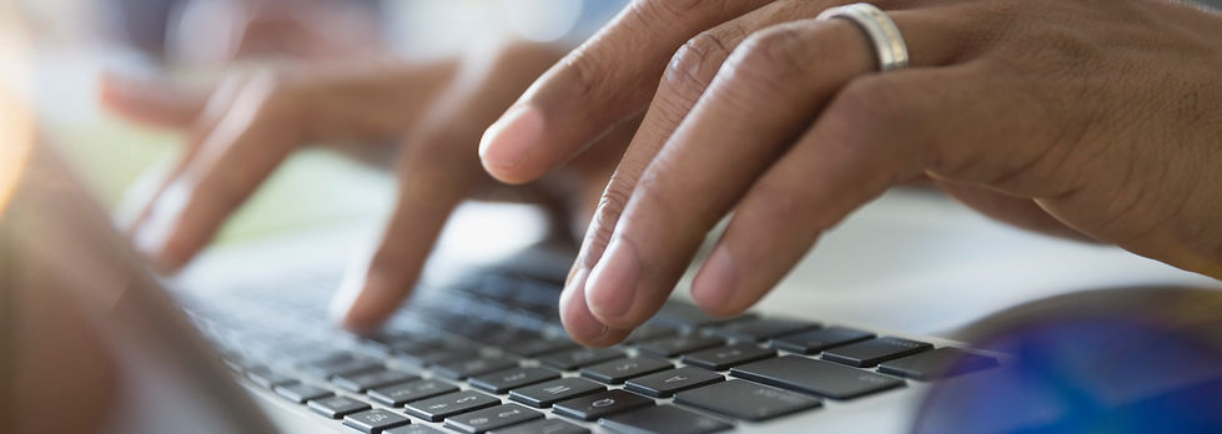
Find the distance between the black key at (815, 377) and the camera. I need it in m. 0.254 metres
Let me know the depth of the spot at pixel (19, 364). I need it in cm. 25.3 centimetres
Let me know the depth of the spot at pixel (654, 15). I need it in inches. 11.6 inches
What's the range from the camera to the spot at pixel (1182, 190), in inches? 10.7 inches
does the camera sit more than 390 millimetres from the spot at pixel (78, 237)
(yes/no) no
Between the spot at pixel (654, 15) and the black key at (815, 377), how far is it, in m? 0.083 metres
